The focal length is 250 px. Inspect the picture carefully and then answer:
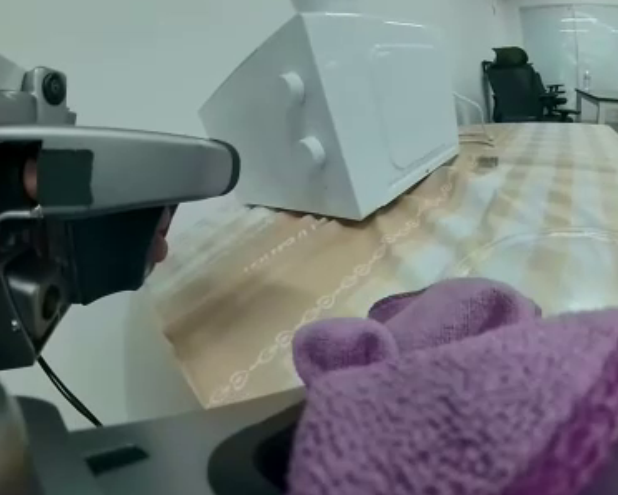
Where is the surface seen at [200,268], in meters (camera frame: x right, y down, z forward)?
(-0.184, 0.033, 0.435)

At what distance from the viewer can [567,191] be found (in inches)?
8.26

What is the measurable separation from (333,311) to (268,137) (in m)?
0.280

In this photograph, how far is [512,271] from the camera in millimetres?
157

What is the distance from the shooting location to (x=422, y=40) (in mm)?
296

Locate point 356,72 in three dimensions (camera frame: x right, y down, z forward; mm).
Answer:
(41, -199, 252)

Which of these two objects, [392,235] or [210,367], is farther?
[392,235]

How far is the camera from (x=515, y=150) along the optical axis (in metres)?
0.387

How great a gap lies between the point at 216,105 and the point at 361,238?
38.6 cm

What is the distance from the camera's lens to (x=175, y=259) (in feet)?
1.769

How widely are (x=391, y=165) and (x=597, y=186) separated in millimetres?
300

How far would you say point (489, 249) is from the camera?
0.190 metres

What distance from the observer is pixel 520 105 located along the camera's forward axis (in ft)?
4.465

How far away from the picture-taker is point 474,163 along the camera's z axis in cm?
38.6

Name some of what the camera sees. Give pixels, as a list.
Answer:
- bunched purple cloth [444, 470]

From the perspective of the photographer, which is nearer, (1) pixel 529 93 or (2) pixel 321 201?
(2) pixel 321 201

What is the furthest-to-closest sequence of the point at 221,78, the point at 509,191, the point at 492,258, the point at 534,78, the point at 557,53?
1. the point at 557,53
2. the point at 534,78
3. the point at 221,78
4. the point at 509,191
5. the point at 492,258

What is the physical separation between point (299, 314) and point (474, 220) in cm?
21.7
